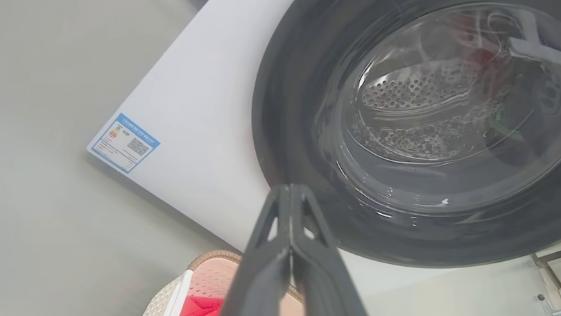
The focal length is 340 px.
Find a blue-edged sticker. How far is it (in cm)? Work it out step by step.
Position in the image: (125, 145)
Edges: (106, 130), (141, 159)
Size in the image = √((141 - 106)² + (159 - 130)²) = 45 px
Real size ≈ 6.5 cm
Depth = focal length · real size / size in the image = 340 · 6.5 / 45 = 49.1 cm
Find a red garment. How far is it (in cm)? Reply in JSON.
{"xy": [199, 315], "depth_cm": 52.5}
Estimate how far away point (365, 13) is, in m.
0.34
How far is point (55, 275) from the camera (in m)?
0.44
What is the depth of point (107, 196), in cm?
55.1
